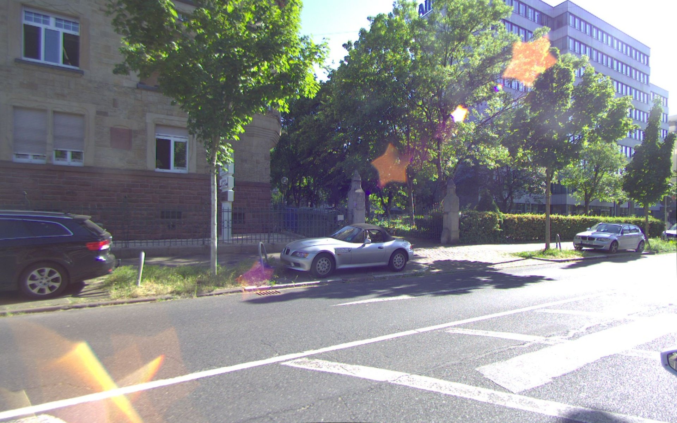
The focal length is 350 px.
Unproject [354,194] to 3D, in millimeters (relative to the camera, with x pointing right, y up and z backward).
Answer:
(576, 809, -15008)

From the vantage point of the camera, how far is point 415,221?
24.9 meters

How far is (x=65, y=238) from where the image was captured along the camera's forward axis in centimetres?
642

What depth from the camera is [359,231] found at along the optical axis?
10.8 meters

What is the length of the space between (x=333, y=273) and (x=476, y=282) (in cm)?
351

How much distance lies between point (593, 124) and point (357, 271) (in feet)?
39.1

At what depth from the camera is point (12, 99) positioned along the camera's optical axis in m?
12.3

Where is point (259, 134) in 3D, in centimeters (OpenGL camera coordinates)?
(-441, 414, -1885)

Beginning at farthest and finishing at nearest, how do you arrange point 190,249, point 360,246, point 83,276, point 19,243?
point 190,249 > point 360,246 > point 83,276 > point 19,243

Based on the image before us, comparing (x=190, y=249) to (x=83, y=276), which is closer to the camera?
(x=83, y=276)

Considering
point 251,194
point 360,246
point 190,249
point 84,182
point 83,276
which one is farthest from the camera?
point 251,194

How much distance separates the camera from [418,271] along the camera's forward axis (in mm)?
10025

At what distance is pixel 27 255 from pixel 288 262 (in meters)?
5.05

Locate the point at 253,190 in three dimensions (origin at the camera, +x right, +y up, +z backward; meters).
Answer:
(-4.70, 1.22, -18.67)

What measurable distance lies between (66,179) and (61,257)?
8576mm

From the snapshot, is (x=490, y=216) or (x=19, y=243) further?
(x=490, y=216)

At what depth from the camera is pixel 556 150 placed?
1568 cm

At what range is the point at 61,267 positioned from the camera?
21.1ft

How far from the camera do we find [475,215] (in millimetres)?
18758

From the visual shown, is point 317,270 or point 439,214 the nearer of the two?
point 317,270

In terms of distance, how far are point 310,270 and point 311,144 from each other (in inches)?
812

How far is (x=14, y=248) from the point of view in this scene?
6000 mm

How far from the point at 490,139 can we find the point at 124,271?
19.3 metres
